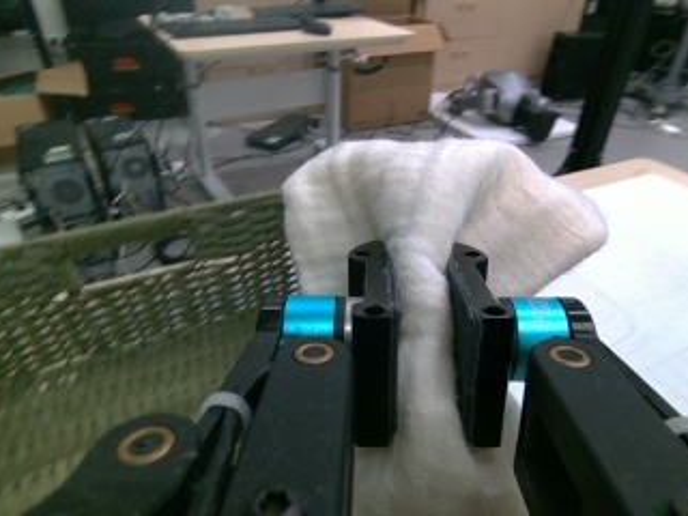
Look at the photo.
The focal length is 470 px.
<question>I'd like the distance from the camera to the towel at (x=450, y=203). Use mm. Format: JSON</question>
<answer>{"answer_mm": 118}</answer>
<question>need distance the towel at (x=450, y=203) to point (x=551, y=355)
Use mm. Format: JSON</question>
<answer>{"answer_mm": 58}</answer>
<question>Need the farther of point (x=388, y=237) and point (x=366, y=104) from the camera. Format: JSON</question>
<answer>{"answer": "point (x=366, y=104)"}</answer>
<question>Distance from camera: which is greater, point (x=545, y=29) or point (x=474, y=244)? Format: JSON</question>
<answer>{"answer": "point (x=545, y=29)"}</answer>
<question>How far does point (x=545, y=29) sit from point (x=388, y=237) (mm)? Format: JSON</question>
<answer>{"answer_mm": 3530}</answer>
